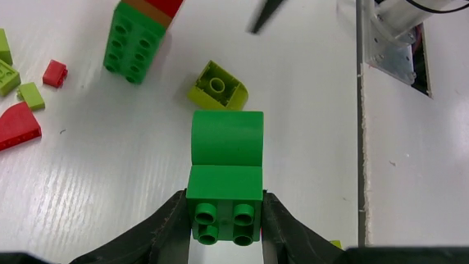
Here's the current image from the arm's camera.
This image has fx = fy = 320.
> teleop here, will the dark green brick fit between the pads at 2 inches open?
yep
